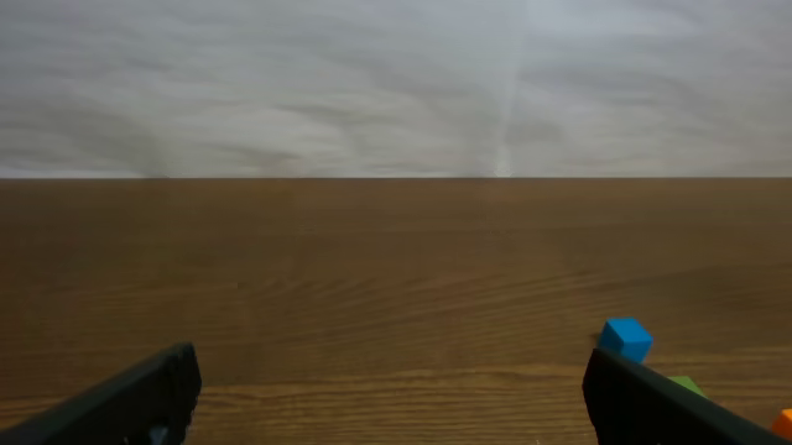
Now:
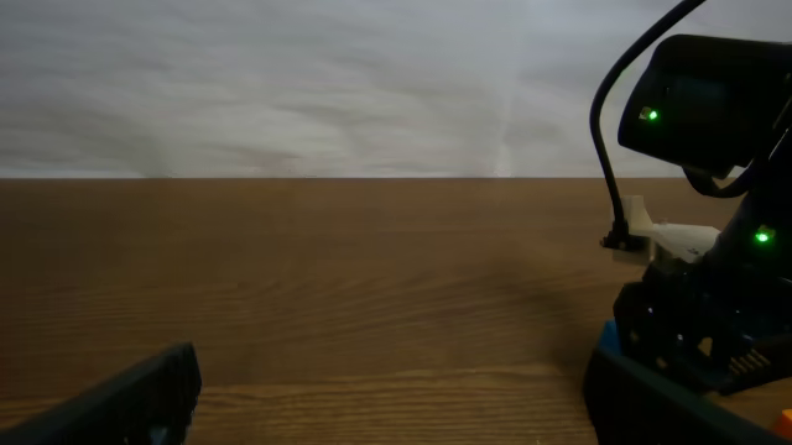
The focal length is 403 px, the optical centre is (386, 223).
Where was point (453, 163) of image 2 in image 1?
[453, 163]
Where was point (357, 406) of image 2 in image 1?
[357, 406]
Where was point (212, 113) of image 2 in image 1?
[211, 113]
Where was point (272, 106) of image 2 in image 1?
[272, 106]
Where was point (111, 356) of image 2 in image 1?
[111, 356]
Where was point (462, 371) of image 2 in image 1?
[462, 371]
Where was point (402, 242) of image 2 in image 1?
[402, 242]
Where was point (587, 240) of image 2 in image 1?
[588, 240]
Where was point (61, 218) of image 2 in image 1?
[60, 218]
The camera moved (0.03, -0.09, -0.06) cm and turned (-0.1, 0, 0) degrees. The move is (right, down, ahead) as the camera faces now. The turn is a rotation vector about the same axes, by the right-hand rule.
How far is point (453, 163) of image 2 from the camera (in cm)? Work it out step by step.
Same point in image 1: (453, 163)
Lens distortion: small
Corrected for the turn = (453, 163) rotated by (0.1, 0, 0) degrees = (453, 162)
Parallax in y = 162 − 163 = -1 px, too small to triangulate
Depth ≈ 65.1 cm
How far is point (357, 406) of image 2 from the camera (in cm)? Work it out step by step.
Same point in image 1: (357, 406)
Lens distortion: small
Corrected for the turn = (357, 406) rotated by (0.1, 0, 0) degrees = (357, 405)
Parallax in y = 405 − 406 = -1 px, too small to triangulate
Depth ≈ 28.5 cm
